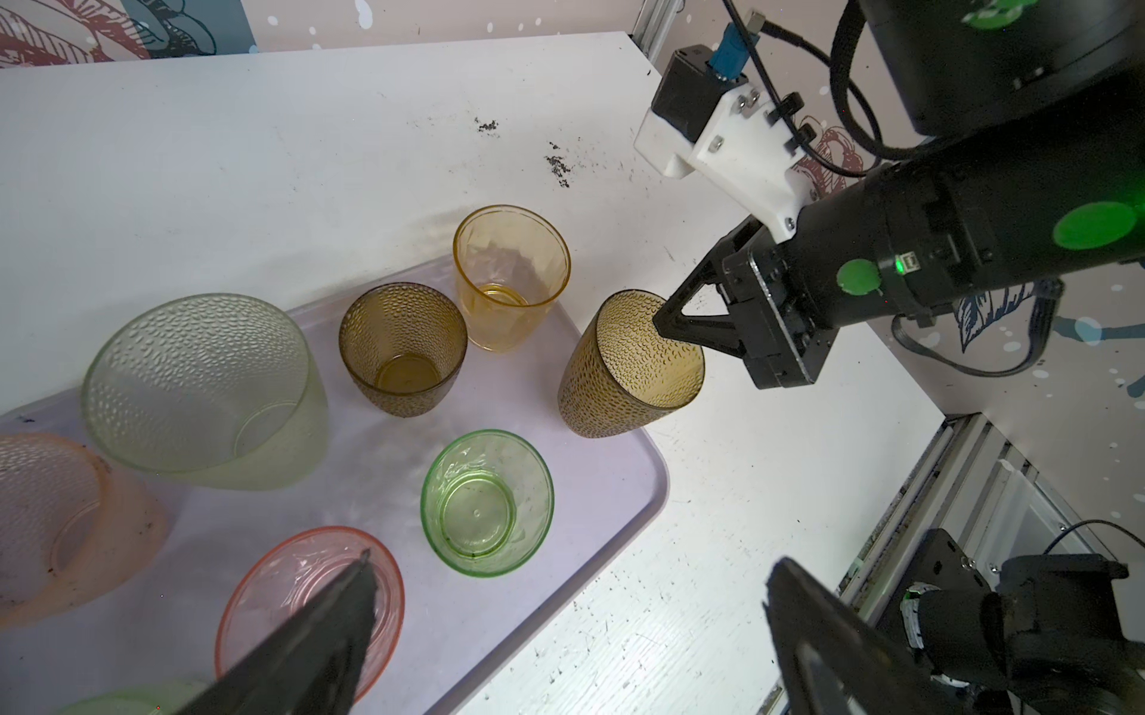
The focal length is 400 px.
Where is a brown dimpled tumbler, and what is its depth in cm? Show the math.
Pixel: (610, 378)
Edges: (588, 327), (658, 418)
Size in the image = √((658 - 588)² + (418 - 327)²) = 115 px
Real size ≈ 6.6 cm
Distance = focal length × real size / size in the image = 400 × 6.6 / 115 = 23.0 cm
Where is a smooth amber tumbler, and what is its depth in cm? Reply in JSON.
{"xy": [510, 251], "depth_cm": 33.8}
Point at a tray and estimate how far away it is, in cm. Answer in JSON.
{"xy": [141, 636], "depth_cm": 21.5}
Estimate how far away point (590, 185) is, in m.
0.477
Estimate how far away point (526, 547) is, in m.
0.233
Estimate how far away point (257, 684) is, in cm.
6.1
